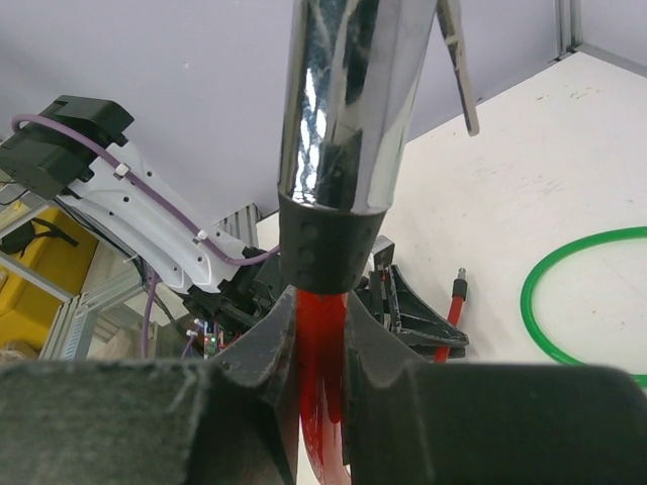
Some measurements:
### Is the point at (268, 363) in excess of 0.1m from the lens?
No.

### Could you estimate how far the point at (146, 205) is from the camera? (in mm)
Around 385mm.

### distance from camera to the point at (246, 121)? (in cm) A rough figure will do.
Around 76cm.

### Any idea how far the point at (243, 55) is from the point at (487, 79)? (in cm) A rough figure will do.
Around 49cm.

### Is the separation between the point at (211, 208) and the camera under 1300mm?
Yes.

